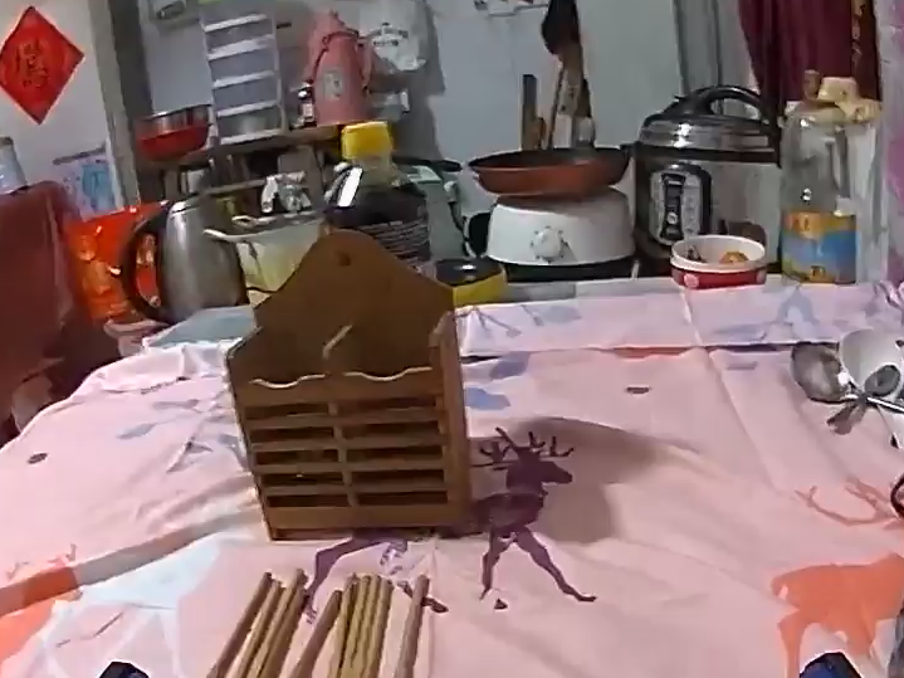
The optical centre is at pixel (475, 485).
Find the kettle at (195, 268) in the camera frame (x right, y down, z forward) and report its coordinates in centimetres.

(-47.6, -29.7, 121.6)

